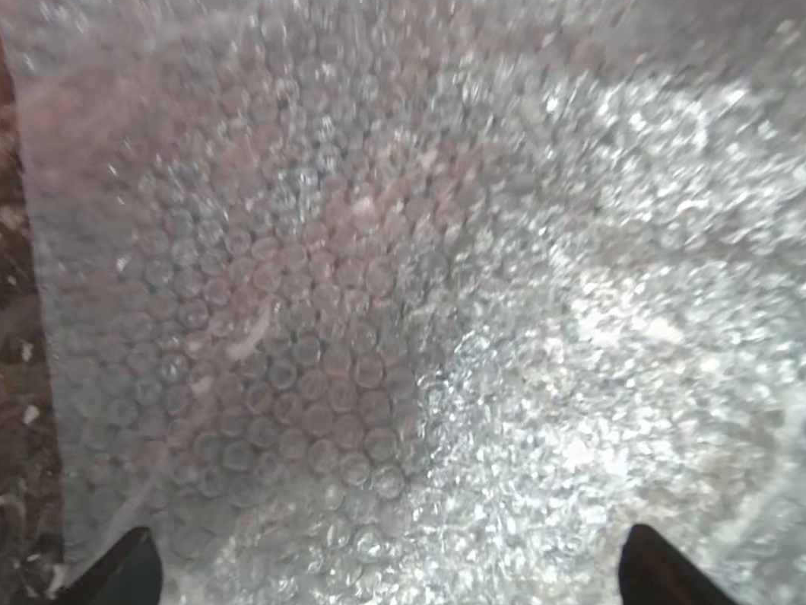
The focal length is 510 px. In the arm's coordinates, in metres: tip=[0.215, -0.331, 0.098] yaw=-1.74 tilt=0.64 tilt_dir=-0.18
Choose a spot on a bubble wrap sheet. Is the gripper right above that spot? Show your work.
Bubble wrap sheet: pixel (493, 208)
Going straight down, the gripper lands at: (384, 464)
Gap right in the image ≈ 0.039 m
Gap up in the image ≈ 0.082 m
Image right, in the arm's axes = (cos(yaw), sin(yaw)) = (cos(-1.74), sin(-1.74)) = (-0.168, -0.986)
Image up, in the arm's axes = (-sin(yaw), cos(yaw)) = (0.986, -0.168)
Move = gap right × image right + gap up × image up = 0.039 × (-0.168, -0.986) + 0.082 × (0.986, -0.168) = (0.074, -0.052) m
Target = tip + move = (0.215, -0.331) + (0.074, -0.052) = (0.289, -0.383) m
Length of the move = √(0.074² + (-0.052)²) = 0.090 m
Lined up (within 0.02 m)? 0.090 ≥ 0.02, so no
